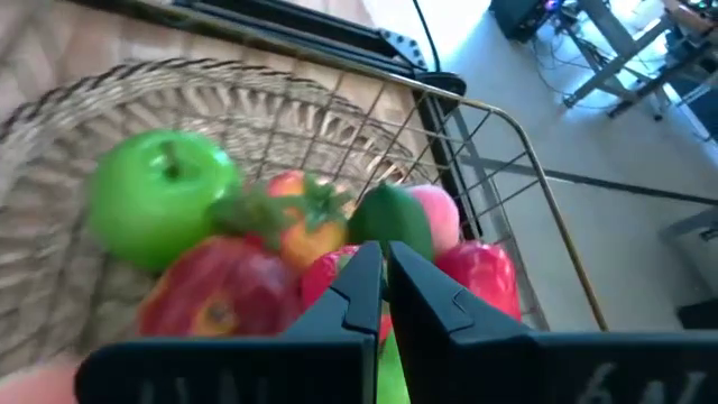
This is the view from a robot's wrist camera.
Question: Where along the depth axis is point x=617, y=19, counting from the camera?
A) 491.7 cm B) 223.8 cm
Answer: B

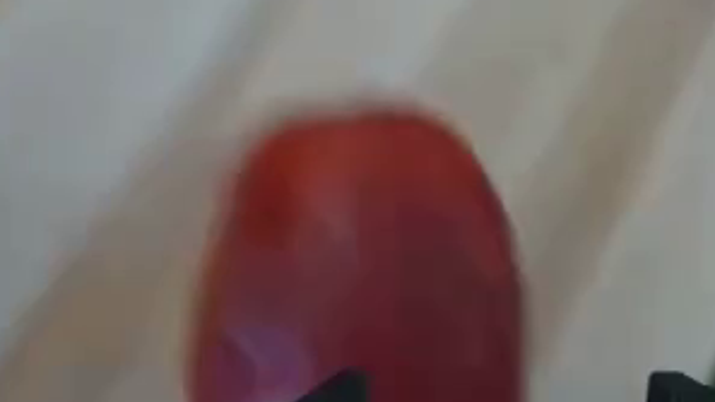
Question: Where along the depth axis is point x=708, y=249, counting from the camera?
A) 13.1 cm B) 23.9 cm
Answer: B

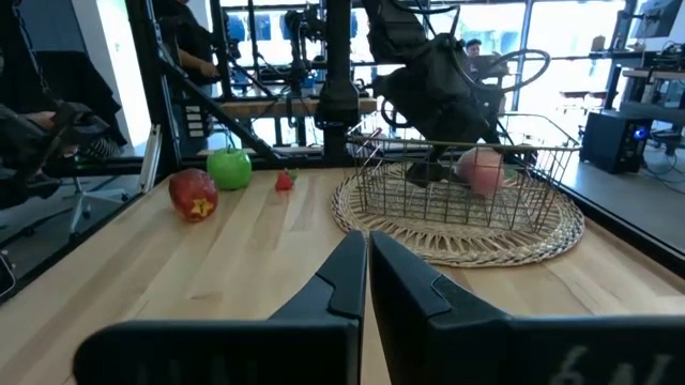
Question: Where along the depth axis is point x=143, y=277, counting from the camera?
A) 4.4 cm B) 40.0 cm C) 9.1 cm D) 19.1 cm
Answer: B

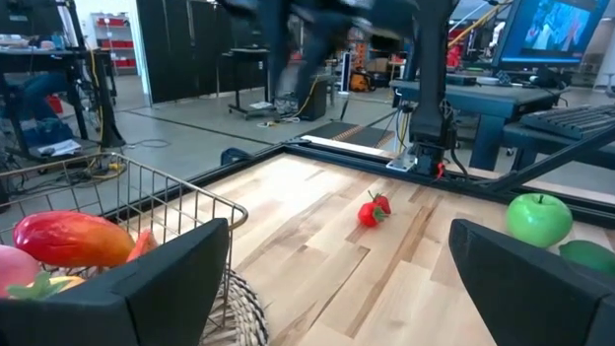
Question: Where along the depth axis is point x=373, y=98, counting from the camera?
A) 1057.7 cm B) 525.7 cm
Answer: B

